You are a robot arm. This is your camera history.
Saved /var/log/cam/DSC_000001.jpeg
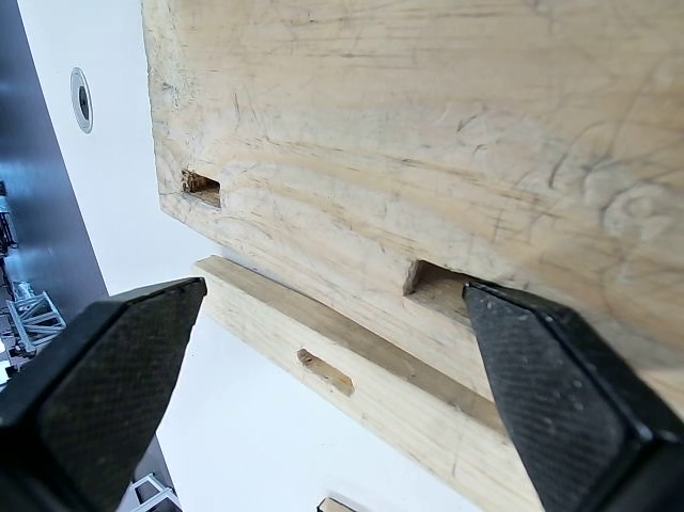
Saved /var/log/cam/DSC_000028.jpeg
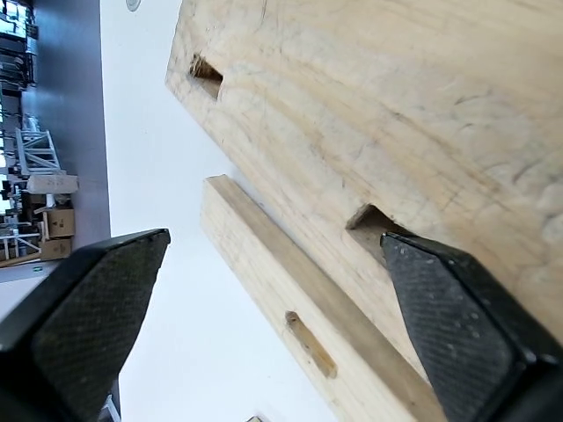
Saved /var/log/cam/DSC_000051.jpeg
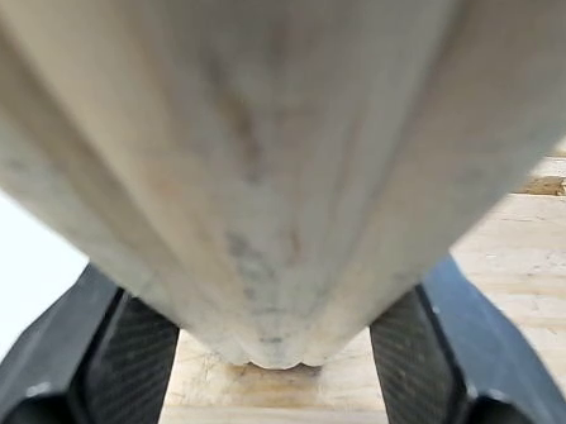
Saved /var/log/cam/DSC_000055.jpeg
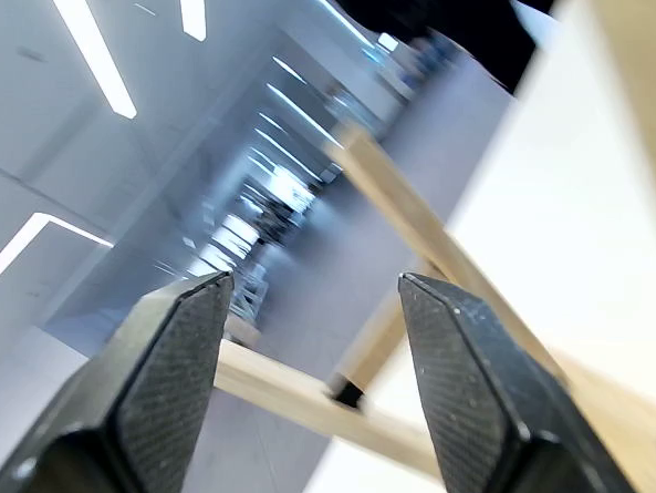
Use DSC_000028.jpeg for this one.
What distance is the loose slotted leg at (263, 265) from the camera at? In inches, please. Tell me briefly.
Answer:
Its depth is about 5.0 inches.
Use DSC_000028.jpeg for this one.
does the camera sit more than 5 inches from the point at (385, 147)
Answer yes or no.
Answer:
no
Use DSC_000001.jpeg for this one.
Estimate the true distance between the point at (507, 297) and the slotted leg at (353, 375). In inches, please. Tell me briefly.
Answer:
Best guess: 2.5 inches.
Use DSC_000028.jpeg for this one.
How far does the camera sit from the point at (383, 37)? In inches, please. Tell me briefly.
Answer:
Its depth is about 3.6 inches.
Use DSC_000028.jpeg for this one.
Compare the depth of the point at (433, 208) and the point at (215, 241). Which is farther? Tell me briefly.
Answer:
The point at (215, 241) is the more distant one.
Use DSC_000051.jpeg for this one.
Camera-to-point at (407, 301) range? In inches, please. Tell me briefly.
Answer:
Its depth is about 2.6 inches.
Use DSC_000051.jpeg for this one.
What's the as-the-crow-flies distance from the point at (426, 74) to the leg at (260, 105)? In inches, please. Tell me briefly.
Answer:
~0.6 inches
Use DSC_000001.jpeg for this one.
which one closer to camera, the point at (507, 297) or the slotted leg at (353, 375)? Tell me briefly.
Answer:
It looks like the point at (507, 297) is nearer.
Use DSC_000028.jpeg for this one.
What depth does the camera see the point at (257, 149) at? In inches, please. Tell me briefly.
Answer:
It's about 4.8 inches away.
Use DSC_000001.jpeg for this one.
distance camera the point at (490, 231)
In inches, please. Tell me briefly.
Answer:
The depth is 3.1 inches.
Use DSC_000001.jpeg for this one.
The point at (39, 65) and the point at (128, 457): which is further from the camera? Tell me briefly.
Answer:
Looks like the point at (39, 65).
